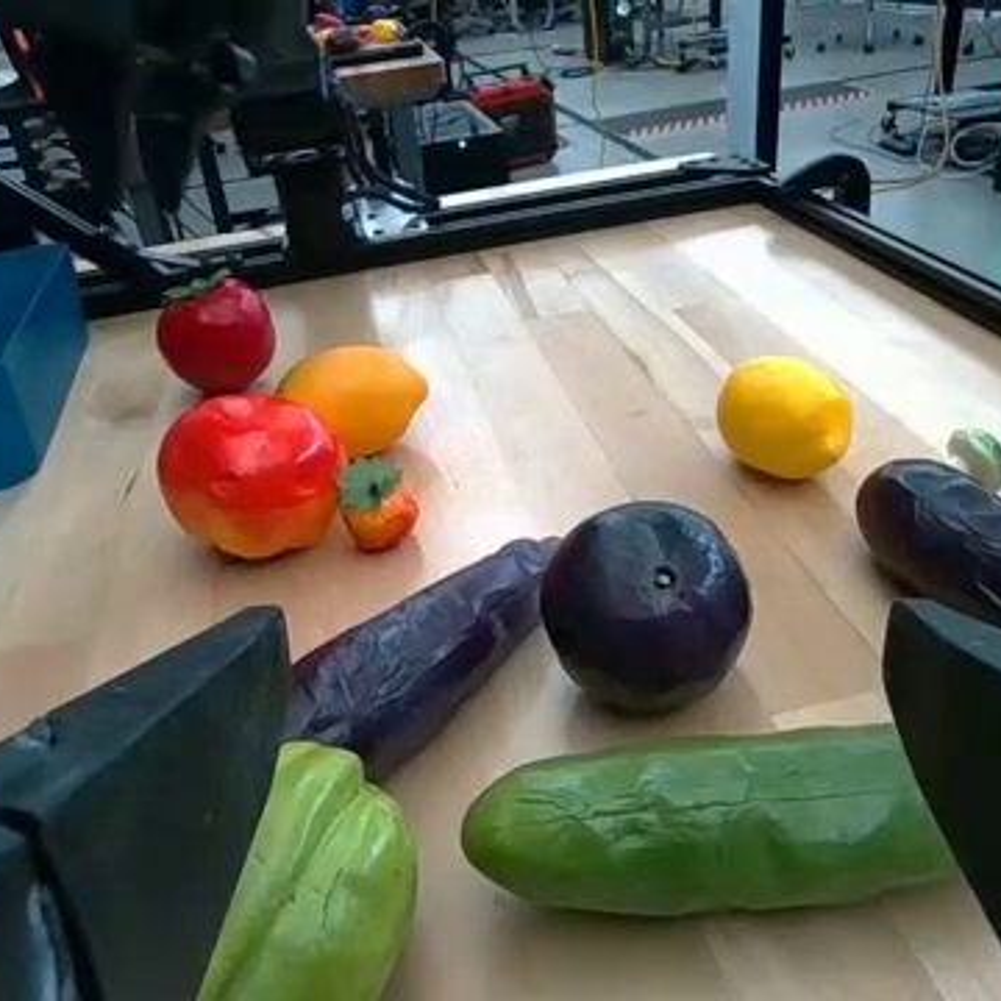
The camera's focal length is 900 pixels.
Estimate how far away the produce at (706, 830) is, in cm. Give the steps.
Real span: about 4.1 cm
Endpoints: (698, 738), (713, 909)
Span in the image = sqrt((713 - 698)^2 + (909 - 738)^2) = 172 px
Distance = focal length * real span / span in the image = 900 * 4.1 / 172 = 21.5 cm
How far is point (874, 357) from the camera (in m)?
0.490
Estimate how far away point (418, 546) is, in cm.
38.7
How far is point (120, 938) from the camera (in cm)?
7.1
